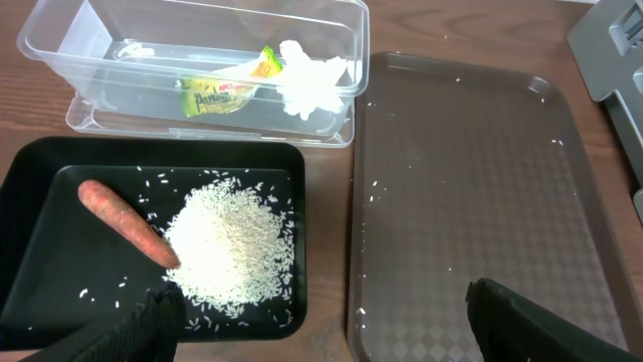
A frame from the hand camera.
Forward distance along the tool axis, fingertips to the black tray near (65, 255)? 17.1 centimetres or so.
right shift needed to reach the black tray near (65, 255)? Write 1 for yes and 0 for no. 0
